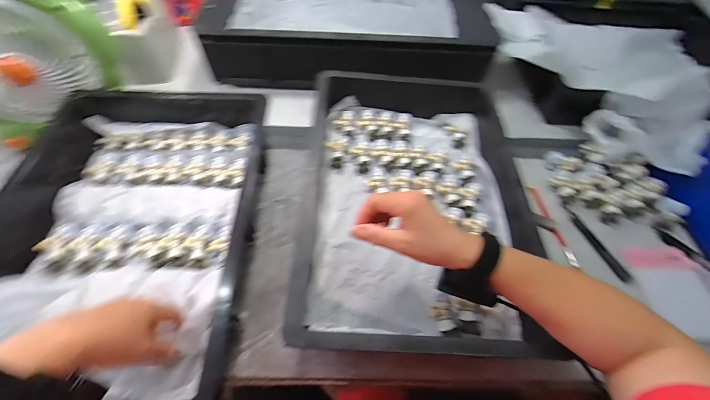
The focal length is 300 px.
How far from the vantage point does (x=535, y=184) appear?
0.527 meters

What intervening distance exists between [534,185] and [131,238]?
2.078 feet

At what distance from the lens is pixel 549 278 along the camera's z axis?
30.3 cm

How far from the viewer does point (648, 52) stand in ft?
1.920

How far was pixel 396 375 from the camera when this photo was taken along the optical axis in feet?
1.230

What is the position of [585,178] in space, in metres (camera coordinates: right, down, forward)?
(0.399, -0.037, 0.520)

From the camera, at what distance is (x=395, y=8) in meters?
0.782

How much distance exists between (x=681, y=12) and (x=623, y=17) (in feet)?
0.319

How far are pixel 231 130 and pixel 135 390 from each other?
1.245 ft

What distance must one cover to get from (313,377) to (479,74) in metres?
0.604

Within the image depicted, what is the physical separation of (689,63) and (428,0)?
55.7cm

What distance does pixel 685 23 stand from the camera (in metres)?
0.563

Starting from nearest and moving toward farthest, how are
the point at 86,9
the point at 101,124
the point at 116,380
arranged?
the point at 116,380 < the point at 86,9 < the point at 101,124

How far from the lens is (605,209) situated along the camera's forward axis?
486 mm

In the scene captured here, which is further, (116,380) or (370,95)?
(370,95)

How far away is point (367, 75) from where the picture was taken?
1.785ft

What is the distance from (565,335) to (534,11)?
26.70 inches

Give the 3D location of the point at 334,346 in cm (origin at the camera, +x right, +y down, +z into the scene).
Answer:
(-2.0, 14.5, 29.7)

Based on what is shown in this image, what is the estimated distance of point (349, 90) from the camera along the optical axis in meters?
0.550

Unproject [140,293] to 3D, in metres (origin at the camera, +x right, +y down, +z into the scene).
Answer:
(-0.240, 0.104, 0.335)

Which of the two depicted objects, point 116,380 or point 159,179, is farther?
point 159,179

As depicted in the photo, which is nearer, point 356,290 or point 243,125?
point 356,290

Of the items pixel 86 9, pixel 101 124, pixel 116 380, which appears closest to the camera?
pixel 116 380
